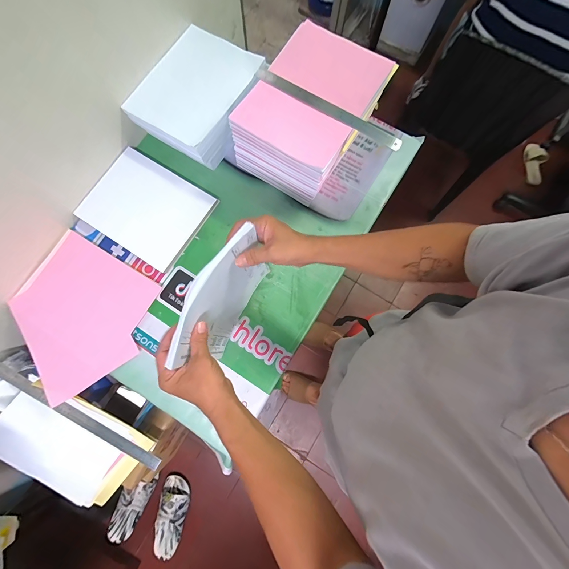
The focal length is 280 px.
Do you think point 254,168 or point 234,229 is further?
point 254,168

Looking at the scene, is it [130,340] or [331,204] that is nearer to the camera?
[130,340]

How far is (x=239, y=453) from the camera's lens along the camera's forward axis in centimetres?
34.3

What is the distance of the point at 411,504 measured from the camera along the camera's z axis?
0.200 metres

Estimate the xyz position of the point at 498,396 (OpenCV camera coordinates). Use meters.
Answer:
(0.141, 0.074, 0.185)

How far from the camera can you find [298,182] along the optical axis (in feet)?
2.008

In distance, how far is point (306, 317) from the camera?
0.627 m

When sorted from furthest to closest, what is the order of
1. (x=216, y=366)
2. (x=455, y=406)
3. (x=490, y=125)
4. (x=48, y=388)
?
(x=490, y=125) → (x=48, y=388) → (x=216, y=366) → (x=455, y=406)

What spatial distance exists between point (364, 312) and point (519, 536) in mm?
1254

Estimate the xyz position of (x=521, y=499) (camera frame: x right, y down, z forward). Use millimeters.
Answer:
(132, 119, 155)

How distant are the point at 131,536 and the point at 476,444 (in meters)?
1.559

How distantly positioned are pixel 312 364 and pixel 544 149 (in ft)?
5.359

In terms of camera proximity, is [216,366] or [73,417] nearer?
[216,366]

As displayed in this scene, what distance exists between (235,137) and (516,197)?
4.857 feet

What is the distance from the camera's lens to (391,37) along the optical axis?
160.6 cm

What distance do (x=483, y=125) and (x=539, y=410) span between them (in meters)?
1.132

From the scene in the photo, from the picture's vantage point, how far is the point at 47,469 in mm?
666

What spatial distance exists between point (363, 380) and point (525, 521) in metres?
0.194

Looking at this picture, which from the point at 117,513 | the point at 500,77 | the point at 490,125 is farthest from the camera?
the point at 117,513

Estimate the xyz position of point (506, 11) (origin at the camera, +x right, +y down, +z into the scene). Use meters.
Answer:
(0.562, -0.692, 0.710)

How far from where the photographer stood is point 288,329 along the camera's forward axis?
636mm

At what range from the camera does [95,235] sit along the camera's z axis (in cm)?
68.3

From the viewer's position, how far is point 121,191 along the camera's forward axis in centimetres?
68.4
